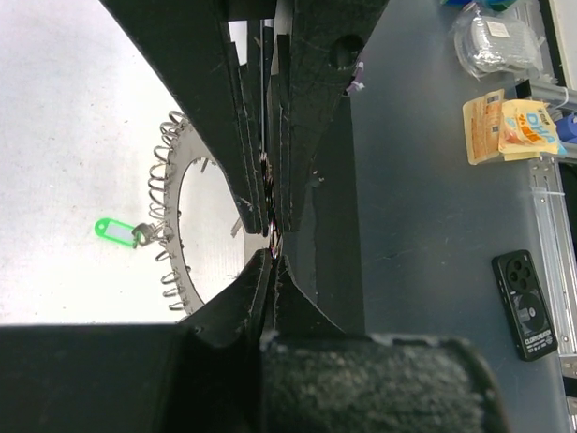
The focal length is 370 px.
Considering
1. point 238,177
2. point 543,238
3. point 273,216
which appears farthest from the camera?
point 543,238

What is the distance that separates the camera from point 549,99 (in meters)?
0.693

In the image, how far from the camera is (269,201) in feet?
0.427

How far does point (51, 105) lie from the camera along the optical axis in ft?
1.337

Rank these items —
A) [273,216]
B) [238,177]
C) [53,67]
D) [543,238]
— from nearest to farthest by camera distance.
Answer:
1. [238,177]
2. [273,216]
3. [53,67]
4. [543,238]

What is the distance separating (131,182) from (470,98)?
0.583 metres

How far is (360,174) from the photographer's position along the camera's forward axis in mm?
542

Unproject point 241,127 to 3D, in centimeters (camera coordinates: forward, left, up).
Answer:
(9.8, 1.2, 2.3)

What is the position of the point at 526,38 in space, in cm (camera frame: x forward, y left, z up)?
(64.9, -42.1, 31.3)

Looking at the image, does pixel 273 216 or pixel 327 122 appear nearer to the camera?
pixel 327 122

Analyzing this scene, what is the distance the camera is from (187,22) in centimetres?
6.9

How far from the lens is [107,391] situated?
0.099ft

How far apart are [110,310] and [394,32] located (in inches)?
23.72

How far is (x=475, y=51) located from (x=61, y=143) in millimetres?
640

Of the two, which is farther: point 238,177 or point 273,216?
point 273,216

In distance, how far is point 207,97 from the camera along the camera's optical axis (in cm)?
8.8

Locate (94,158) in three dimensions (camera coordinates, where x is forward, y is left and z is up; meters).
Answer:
(0.413, 0.220, 0.065)

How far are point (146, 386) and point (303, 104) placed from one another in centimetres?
7.7

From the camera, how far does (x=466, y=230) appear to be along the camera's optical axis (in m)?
0.596

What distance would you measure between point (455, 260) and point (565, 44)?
2.180 meters

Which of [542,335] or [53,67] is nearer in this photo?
[53,67]

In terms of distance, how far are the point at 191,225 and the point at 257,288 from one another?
352mm

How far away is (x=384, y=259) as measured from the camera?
53.0 cm
